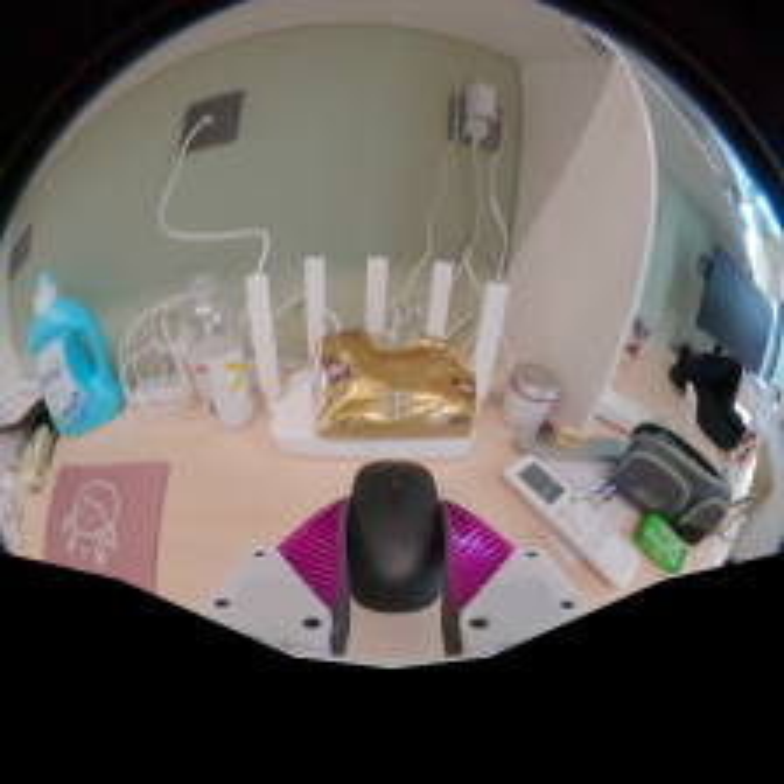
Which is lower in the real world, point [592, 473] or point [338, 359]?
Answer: point [592, 473]
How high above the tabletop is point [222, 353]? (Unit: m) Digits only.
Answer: 0.108
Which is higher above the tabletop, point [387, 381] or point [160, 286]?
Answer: point [160, 286]
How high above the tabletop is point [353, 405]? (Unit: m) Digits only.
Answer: 0.070
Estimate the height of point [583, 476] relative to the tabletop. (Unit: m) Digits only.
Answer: 0.000
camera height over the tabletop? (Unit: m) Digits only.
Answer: 0.253
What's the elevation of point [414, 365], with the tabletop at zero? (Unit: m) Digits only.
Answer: 0.104
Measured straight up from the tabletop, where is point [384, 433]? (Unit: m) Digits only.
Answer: 0.046
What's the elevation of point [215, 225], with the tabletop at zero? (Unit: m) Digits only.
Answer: 0.237
